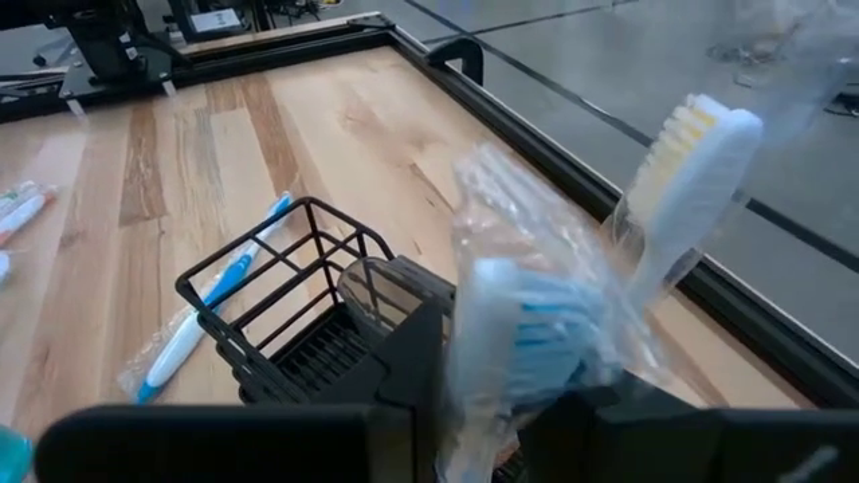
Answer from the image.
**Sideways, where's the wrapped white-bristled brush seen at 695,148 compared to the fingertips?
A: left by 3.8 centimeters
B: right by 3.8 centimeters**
B

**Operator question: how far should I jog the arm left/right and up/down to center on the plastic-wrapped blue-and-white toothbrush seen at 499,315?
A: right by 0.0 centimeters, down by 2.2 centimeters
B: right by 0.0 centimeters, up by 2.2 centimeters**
B

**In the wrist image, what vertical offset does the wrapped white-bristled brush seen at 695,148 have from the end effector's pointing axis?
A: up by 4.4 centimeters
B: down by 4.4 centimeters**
A

